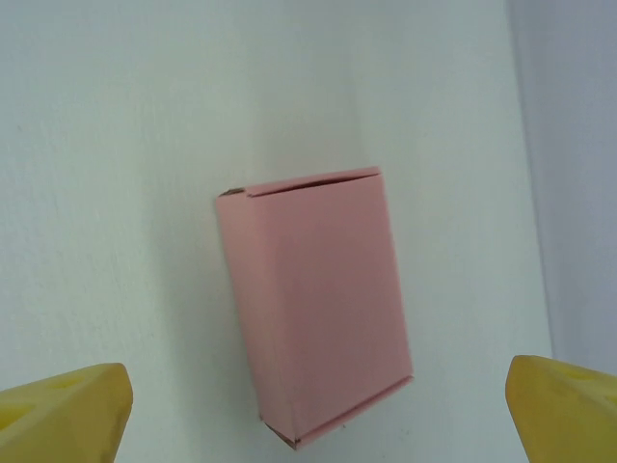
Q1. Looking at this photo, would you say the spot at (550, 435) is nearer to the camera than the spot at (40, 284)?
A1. Yep.

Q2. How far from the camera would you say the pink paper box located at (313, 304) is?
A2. About 208 millimeters.

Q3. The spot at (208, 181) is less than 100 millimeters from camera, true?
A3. Nope.

